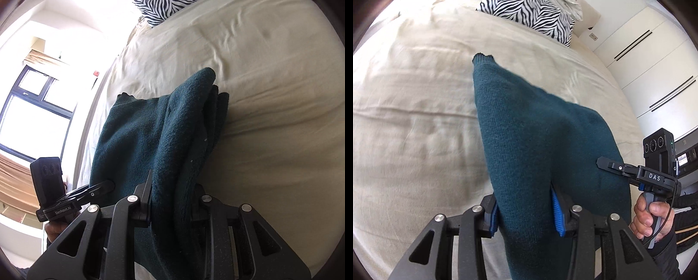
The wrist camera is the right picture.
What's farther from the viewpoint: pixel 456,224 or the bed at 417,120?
the bed at 417,120
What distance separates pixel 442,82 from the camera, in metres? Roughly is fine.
0.15 m
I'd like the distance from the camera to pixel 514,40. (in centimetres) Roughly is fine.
31 cm
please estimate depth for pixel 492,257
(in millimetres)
103 mm
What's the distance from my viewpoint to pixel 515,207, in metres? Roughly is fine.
0.09 m
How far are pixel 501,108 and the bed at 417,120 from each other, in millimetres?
110 mm
